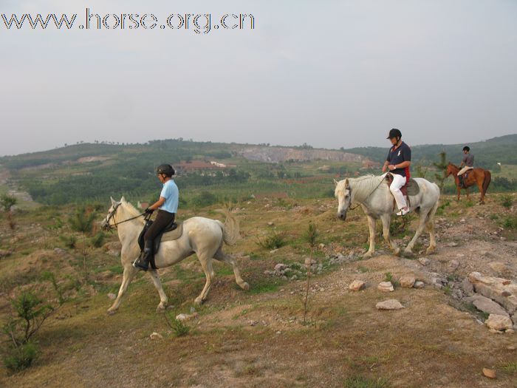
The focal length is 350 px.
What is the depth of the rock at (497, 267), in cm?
661.3
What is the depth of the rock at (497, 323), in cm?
419.9
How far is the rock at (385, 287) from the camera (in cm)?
570.5
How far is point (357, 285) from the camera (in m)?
5.891
